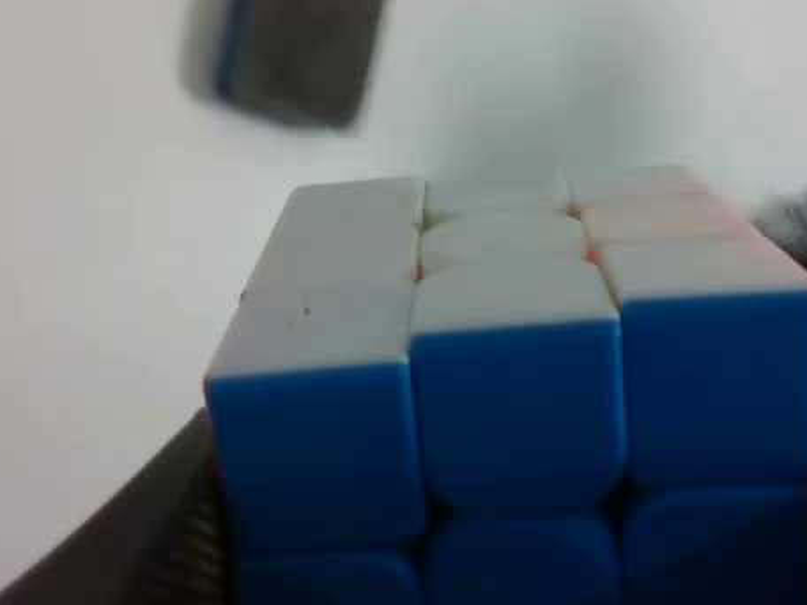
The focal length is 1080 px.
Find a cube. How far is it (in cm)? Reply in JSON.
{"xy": [514, 347], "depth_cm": 9.6}
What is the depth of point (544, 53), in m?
0.51
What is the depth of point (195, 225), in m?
0.40
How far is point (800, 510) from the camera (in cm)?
10.2
